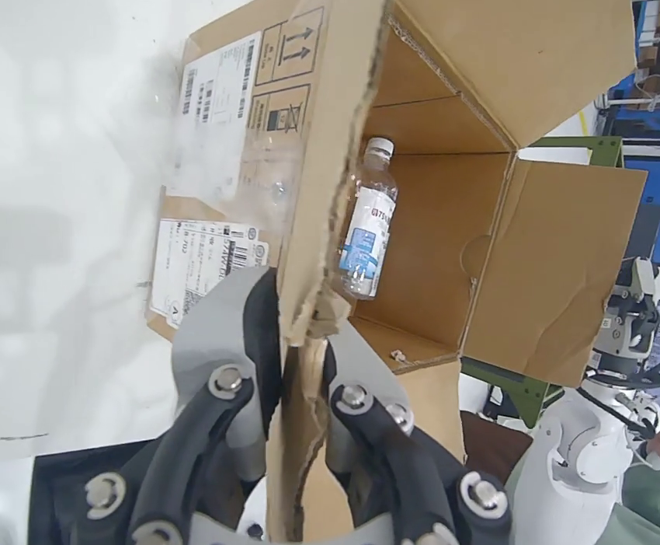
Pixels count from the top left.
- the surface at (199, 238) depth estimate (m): 0.247
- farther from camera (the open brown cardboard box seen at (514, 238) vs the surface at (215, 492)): open brown cardboard box seen at (514, 238)
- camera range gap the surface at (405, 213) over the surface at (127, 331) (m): 0.195
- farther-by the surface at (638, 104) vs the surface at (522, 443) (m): 3.289
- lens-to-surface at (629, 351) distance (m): 0.446
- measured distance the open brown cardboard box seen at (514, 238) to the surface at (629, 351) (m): 0.204
